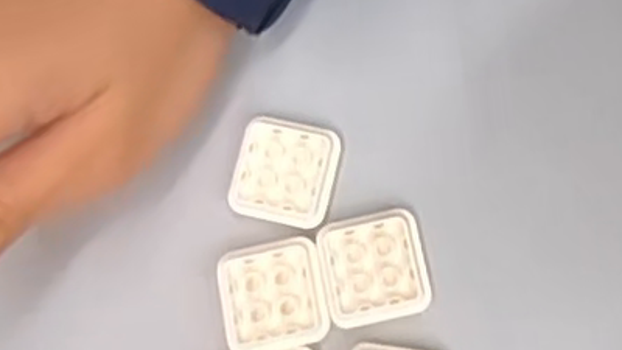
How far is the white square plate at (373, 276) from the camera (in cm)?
24.8
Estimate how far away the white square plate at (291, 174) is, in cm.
25.9
